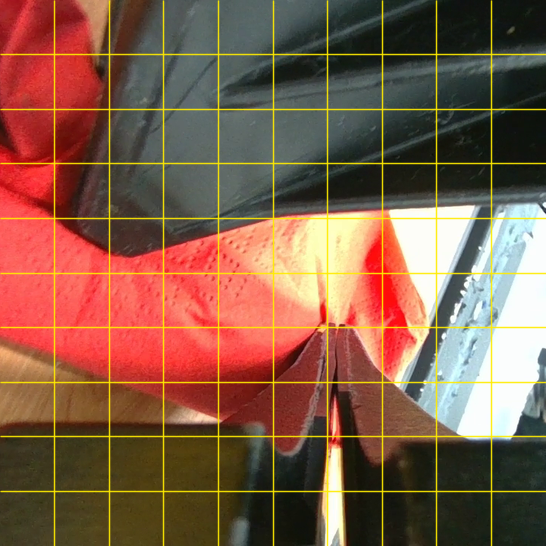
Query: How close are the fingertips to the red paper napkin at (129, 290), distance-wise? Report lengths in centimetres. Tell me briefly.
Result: About 7 cm straight-line.
